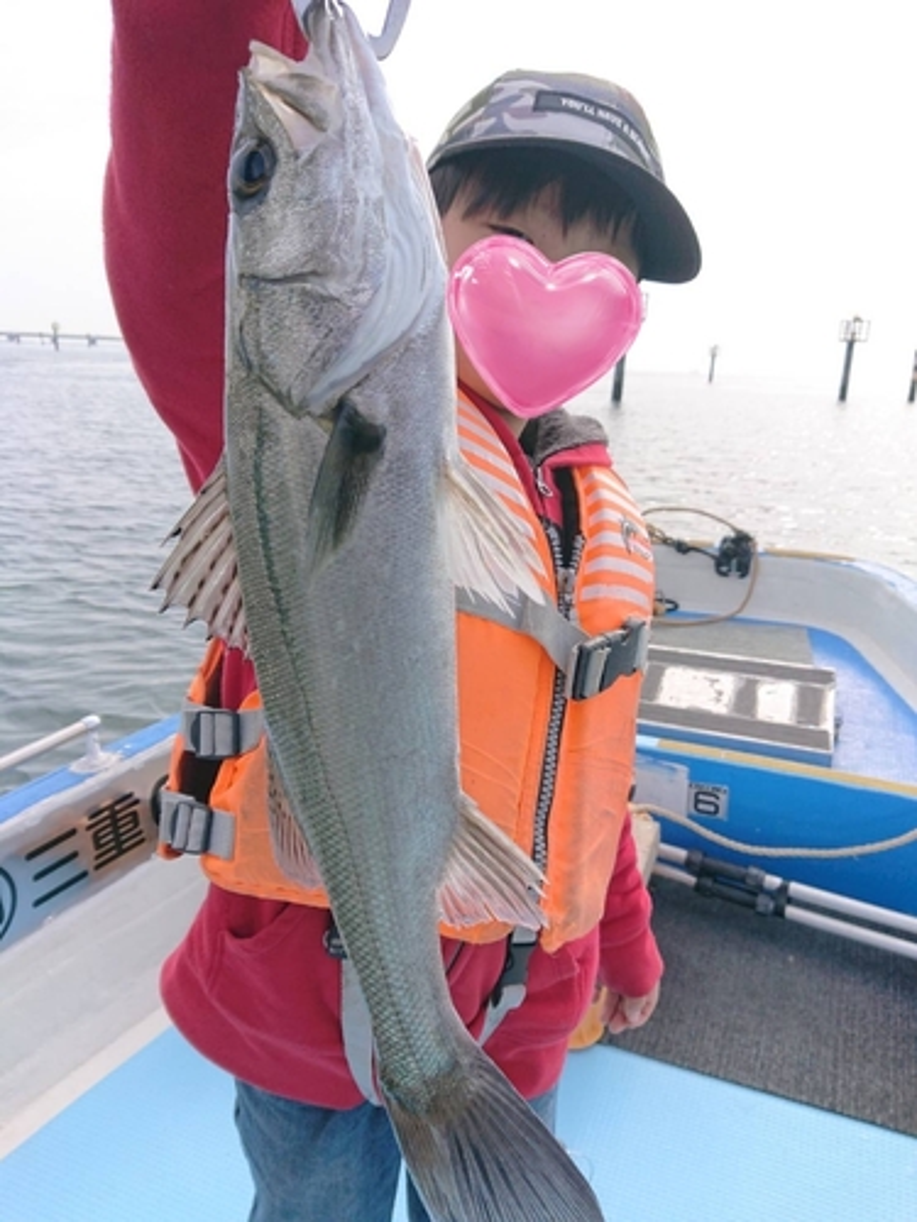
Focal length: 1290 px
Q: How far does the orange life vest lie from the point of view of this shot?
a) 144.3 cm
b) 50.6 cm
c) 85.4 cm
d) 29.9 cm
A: c
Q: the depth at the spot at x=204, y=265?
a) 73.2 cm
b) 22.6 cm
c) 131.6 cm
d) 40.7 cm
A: a
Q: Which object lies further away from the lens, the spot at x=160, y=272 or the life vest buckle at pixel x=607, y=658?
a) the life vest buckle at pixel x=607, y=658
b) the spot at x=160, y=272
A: a
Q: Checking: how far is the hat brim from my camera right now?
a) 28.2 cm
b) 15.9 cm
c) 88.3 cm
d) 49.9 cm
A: c
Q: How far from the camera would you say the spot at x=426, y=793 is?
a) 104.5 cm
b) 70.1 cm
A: b
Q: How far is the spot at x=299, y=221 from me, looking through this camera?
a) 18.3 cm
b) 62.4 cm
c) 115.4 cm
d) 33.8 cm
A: b
